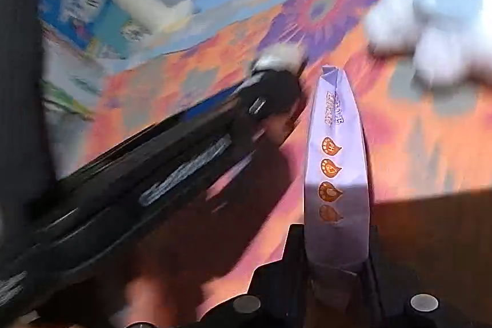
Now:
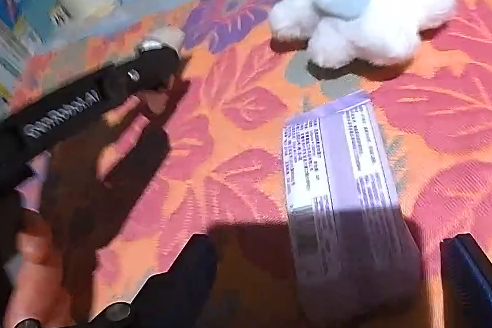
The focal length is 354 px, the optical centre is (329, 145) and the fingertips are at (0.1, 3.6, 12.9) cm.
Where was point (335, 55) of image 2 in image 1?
[448, 69]
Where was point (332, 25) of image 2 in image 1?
[440, 33]
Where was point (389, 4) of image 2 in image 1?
out of view
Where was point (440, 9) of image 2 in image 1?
out of view
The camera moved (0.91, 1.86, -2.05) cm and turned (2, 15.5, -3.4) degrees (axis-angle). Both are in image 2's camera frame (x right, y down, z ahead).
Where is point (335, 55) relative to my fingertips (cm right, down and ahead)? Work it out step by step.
In image 1: (448, 69)
Lens distortion: small
Corrected for the turn = (448, 69) rotated by (-2, -15.5, 3.4) degrees = (351, 89)
Parallax in y = 89 - 55 = 34 px
Pixels from centre = 89 - 145 = -56 px
Depth = (focal length * move down - pixels from centre * move ahead) / parallax = (354 * 1.86 - (-56) * (-2.05)) / 34 = (658.44 - 114.8) / 34 = 543.64 / 34 = 16.0 cm
Right of the camera = (x - centre x) * depth / focal length = (335 - 329) * 16.0 / 354 = 0.3 cm
Down from the camera = (y - centre y) * depth / focal length = (55 - 145) * 16.0 / 354 = -4.1 cm
From the fingertips = (right, down, depth) - fingertips = (0.3, -4.1, 16.0) - (0.1, 3.6, 12.9) = (0.2, -7.7, 3.1) cm
Is that point where the fingertips would close? no
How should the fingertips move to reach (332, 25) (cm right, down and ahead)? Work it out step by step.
In image 1: (440, 33)
Lens distortion: large, but it has little effect on this depth
Corrected for the turn = (440, 33) rotated by (-2, -15.5, 3.4) degrees = (346, 55)
Parallax in y = 55 - 25 = 30 px
Pixels from centre = 55 - 145 = -90 px
Depth = (focal length * move down - pixels from centre * move ahead) / parallax = (354 * 1.86 - (-90) * (-2.05)) / 30 = (658.44 - 184.5) / 30 = 473.94 / 30 = 15.8 cm
Right of the camera ≈ 0.2 cm
Down from the camera ≈ -5.6 cm
From the fingertips = (right, down, depth) - fingertips = (0.2, -5.6, 15.8) - (0.1, 3.6, 12.9) = (0.1, -9.2, 2.9) cm
Is that point where the fingertips would close? no
